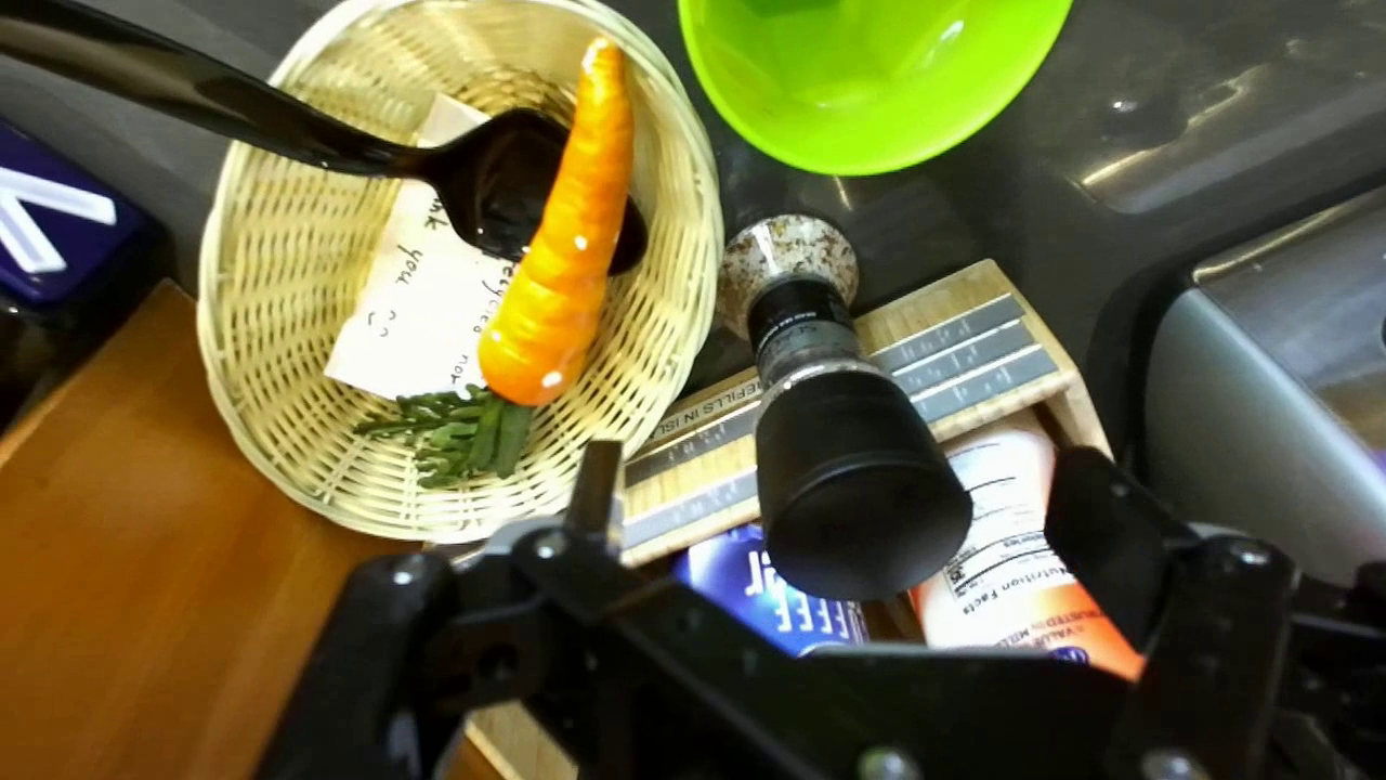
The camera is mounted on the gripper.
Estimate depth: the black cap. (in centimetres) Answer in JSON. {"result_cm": 21.2}
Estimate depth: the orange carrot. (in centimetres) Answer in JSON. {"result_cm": 26.5}
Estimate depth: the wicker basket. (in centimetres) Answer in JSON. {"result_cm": 31.3}
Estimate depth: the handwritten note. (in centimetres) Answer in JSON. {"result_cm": 32.3}
